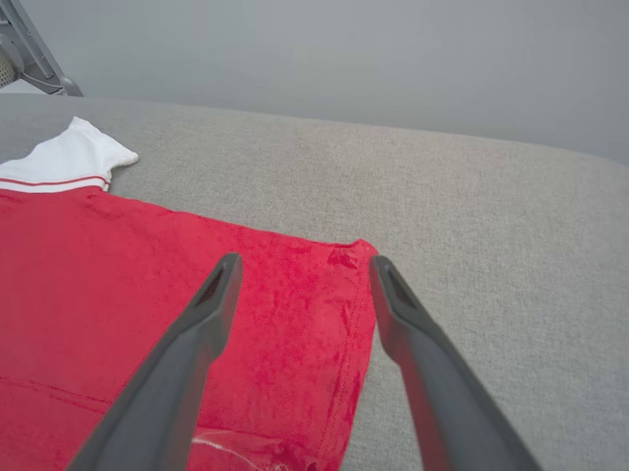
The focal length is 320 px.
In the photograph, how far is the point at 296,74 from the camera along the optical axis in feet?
1.578

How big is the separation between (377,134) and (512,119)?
0.253 metres

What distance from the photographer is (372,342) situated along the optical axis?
0.723ft

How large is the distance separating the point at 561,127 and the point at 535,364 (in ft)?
1.370

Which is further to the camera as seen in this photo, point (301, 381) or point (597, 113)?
point (597, 113)

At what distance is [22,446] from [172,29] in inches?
20.47

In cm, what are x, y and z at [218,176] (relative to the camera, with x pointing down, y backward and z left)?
(-5.8, -31.3, 9.5)

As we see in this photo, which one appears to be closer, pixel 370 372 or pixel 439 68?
pixel 370 372

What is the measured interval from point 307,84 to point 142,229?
1.138 ft

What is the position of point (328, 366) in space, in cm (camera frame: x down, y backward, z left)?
(8.5, -20.9, -0.9)

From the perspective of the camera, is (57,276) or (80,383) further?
(57,276)

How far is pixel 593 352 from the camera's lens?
22.3 cm

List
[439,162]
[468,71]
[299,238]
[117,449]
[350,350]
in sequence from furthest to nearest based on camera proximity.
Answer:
[468,71]
[439,162]
[299,238]
[350,350]
[117,449]

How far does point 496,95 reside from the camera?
45.5cm

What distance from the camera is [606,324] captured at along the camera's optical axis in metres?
0.235

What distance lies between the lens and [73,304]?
0.222 m

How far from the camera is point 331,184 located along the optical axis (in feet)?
1.011

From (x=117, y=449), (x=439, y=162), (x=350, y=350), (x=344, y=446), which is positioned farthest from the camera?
(x=439, y=162)

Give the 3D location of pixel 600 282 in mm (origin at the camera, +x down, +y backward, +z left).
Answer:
(36, -255, -219)

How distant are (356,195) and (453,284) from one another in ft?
0.364

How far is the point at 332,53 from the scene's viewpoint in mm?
447

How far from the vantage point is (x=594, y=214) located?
300 millimetres

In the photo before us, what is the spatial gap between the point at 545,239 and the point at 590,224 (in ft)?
0.175
